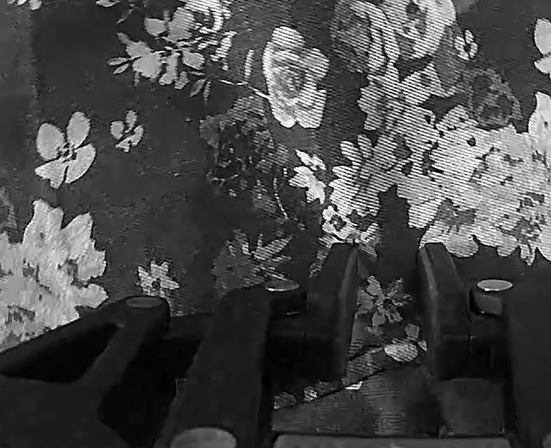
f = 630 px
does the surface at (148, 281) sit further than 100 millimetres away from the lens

Yes.

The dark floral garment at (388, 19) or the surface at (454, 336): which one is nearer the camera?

The surface at (454, 336).

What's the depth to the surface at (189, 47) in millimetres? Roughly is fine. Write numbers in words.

One hundred fifty-eight millimetres.

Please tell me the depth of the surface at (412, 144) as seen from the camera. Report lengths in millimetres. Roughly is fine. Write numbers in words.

One hundred fifty-eight millimetres.

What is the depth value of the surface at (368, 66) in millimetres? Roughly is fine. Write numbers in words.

One hundred fifty-six millimetres.

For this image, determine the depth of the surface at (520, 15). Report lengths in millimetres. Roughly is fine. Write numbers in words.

One hundred fifty-four millimetres.

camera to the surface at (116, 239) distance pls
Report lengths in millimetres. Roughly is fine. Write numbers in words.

One hundred fifty-nine millimetres.

